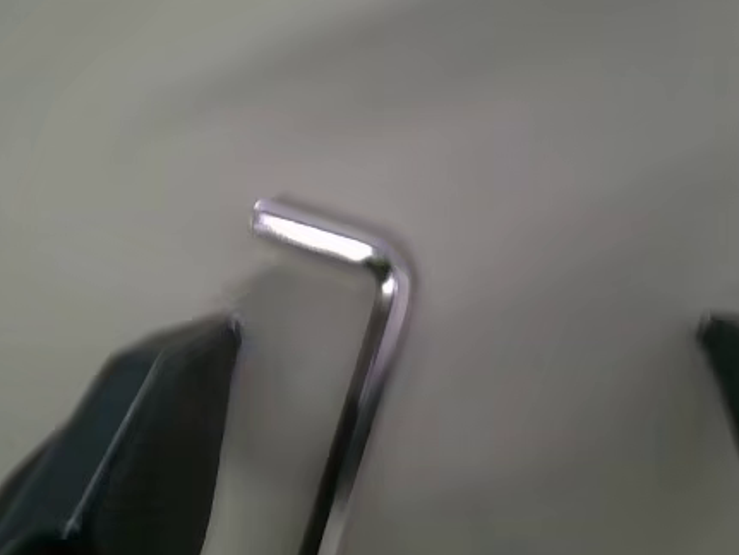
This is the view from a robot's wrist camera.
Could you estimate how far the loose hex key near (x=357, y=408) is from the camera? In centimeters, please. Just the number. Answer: 11
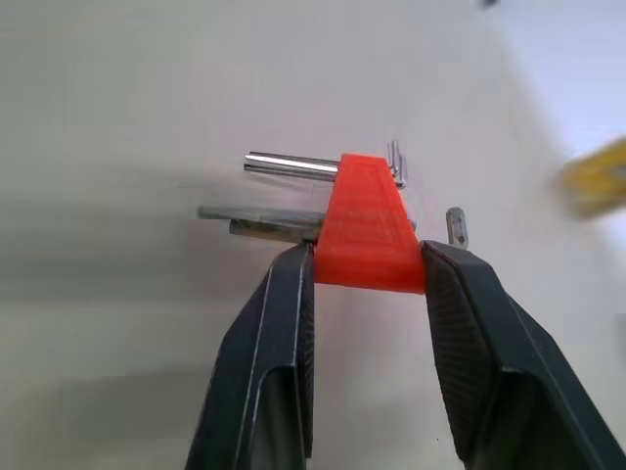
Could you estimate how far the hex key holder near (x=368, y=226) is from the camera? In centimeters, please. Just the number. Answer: 10
